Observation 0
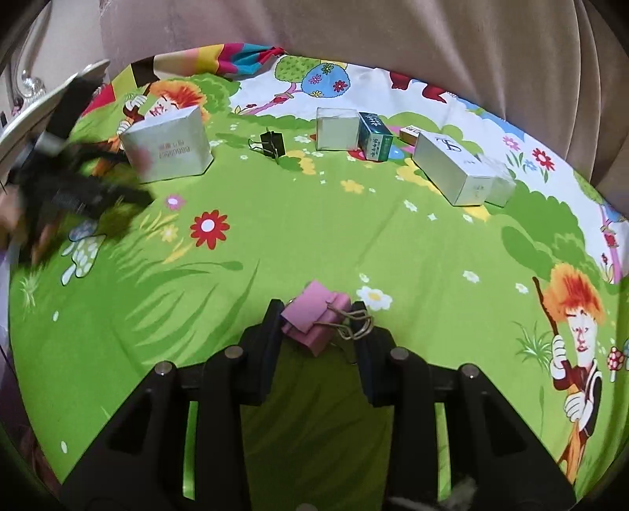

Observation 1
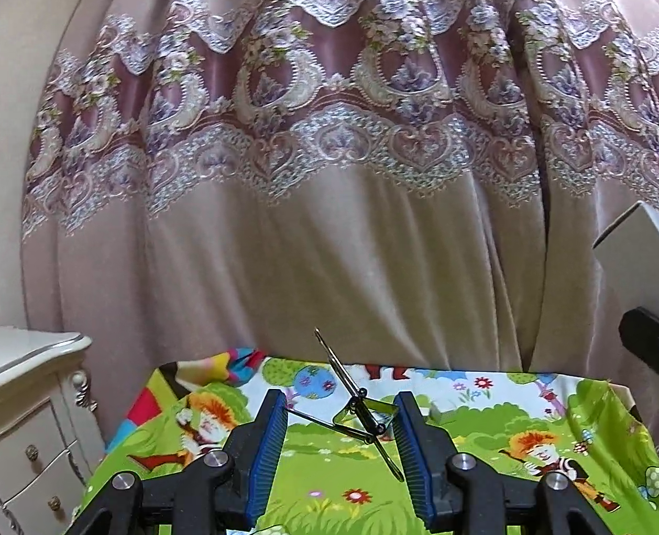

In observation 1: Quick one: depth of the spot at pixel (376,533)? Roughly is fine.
11 in
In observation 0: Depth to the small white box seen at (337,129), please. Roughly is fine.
9 in
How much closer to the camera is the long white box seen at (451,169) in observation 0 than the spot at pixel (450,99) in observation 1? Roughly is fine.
15 in
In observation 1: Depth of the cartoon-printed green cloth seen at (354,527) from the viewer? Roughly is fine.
12 in
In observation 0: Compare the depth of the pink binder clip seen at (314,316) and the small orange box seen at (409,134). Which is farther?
the small orange box
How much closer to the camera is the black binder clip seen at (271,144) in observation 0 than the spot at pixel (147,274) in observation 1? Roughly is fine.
16 in
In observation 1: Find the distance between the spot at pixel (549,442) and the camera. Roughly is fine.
17 in
